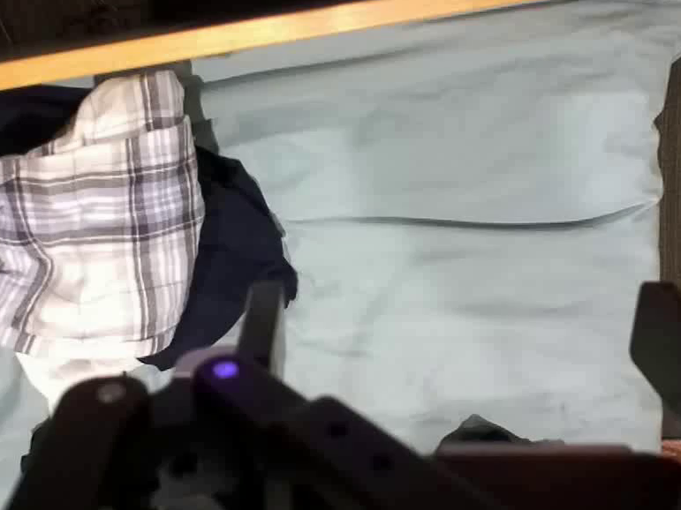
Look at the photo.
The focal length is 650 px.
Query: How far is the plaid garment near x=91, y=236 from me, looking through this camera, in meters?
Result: 0.546 meters
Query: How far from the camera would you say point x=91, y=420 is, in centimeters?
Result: 10.1 centimeters
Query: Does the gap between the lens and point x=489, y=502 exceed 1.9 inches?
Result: Yes
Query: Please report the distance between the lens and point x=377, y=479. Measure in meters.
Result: 0.083 meters
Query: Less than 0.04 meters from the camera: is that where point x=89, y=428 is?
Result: No
